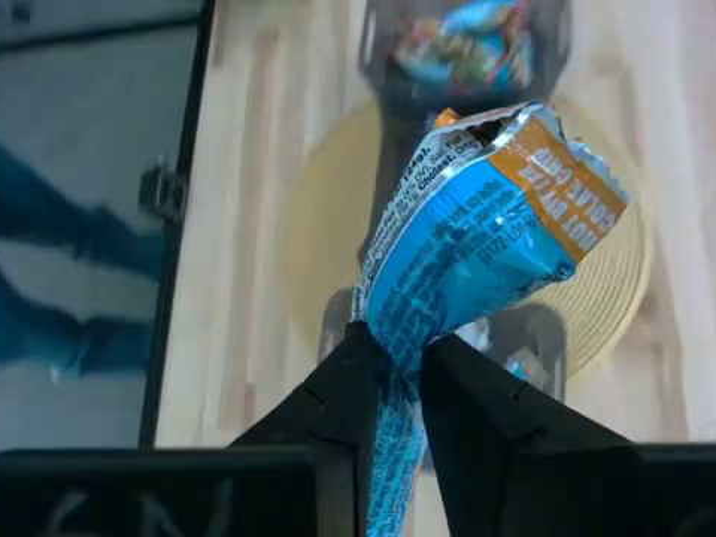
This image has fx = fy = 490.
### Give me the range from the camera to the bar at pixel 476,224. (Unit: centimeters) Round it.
approx. 8 centimeters

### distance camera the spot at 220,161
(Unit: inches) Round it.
approx. 23 inches

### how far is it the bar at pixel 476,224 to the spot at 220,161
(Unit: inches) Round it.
approx. 21 inches

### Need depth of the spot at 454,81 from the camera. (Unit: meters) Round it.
approx. 0.48 meters

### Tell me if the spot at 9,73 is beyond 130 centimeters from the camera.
yes

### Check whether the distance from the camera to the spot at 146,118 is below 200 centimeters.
yes

